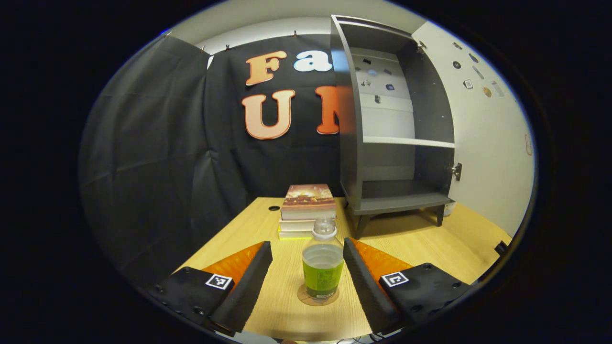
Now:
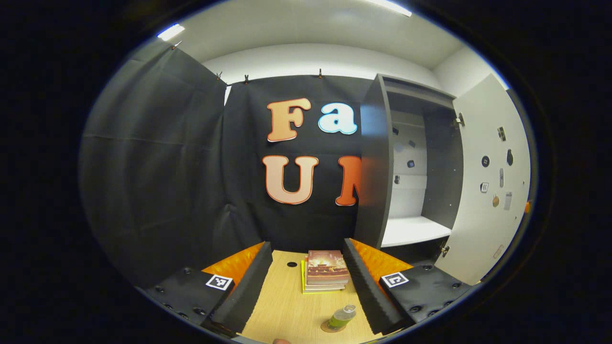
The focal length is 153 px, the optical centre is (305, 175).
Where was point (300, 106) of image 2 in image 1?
[276, 56]
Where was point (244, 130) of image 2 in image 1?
[225, 83]
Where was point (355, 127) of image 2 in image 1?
[329, 65]
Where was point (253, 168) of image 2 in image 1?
[233, 114]
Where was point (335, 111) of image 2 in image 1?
[310, 56]
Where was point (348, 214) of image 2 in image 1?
[333, 146]
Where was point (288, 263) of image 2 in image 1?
[269, 208]
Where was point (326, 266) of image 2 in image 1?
[307, 196]
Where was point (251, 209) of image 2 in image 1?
[233, 154]
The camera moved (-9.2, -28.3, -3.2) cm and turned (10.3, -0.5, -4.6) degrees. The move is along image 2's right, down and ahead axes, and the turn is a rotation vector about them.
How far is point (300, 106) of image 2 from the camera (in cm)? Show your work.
Match in image 1: (276, 56)
Lens distortion: too large to triangulate
Depth by eye: about 90.9 cm
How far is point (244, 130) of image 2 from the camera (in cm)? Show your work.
Match in image 1: (225, 83)
Lens distortion: too large to triangulate
Depth by eye: about 94.4 cm
